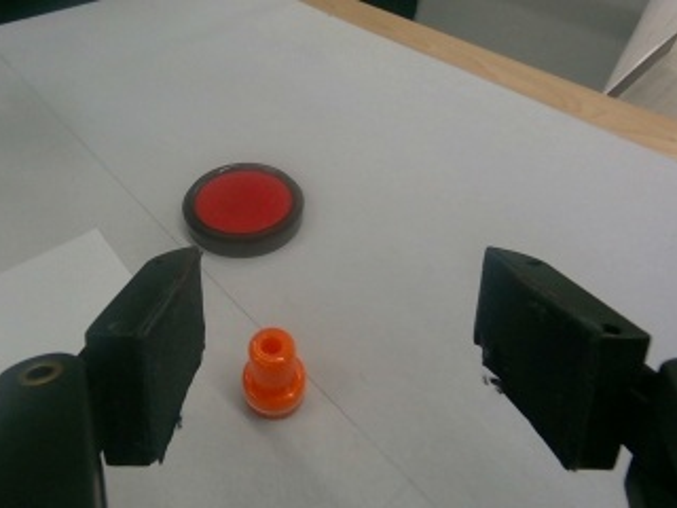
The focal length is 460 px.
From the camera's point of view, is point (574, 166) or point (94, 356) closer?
point (94, 356)

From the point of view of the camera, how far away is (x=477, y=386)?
0.207 metres

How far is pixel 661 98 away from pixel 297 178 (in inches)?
75.60

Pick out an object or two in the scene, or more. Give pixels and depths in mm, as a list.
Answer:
- small orange stamp [273,373]: 170 mm

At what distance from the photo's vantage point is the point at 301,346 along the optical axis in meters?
0.214

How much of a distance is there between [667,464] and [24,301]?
254mm

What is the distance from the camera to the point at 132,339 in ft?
0.212

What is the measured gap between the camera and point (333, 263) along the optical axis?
25.0 cm

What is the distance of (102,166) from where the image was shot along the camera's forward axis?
295 millimetres

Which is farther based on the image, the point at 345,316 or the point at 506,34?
the point at 506,34

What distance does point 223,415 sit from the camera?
18.9 cm

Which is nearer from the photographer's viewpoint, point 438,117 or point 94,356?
point 94,356

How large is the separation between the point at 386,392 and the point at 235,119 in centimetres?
23.6

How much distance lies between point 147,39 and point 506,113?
334mm

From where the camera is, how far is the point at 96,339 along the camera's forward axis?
2.54 inches

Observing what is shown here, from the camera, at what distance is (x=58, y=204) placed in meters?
0.268

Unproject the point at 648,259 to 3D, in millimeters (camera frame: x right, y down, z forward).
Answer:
(171, 3, 268)

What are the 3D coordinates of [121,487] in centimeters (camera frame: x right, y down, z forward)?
(-8.2, 8.8, 16.6)
